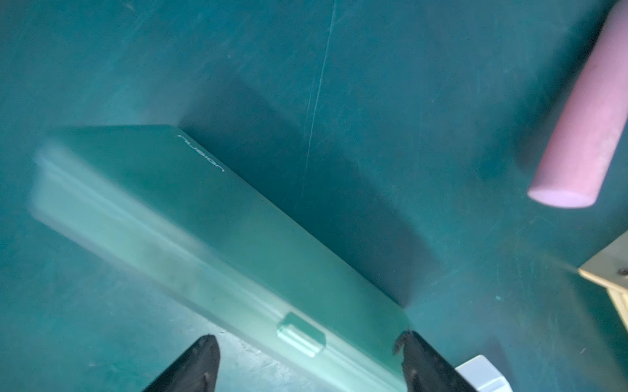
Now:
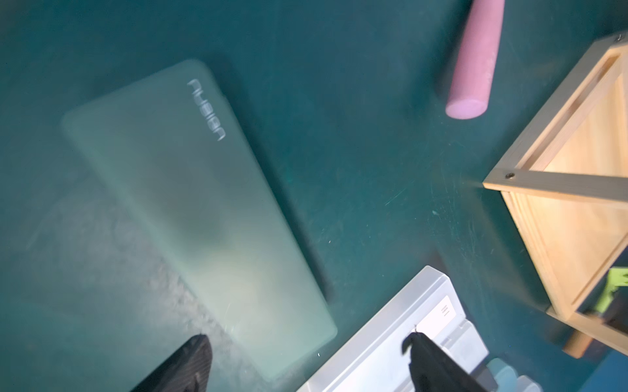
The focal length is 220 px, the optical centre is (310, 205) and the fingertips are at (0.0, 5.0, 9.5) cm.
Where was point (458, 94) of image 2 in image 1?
[550, 181]
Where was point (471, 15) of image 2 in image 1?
[586, 71]
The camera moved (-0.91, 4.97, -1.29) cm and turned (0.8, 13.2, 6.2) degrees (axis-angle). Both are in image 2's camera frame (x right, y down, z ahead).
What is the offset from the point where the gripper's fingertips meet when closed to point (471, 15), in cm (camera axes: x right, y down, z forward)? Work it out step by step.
Same point in image 1: (586, 71)
Lens distortion: small, but non-square pixels can throw off triangulation
Depth by eye ≈ 15.3 cm
Right of the camera ≈ 11.2 cm
Down from the camera ≈ -12.5 cm
From the fingertips = (right, down, depth) − fingertips = (11.2, -12.5, 15.3) − (0.0, 5.0, 9.5) = (11.2, -17.5, 5.8) cm
Would closing now pinch that exact spot? no
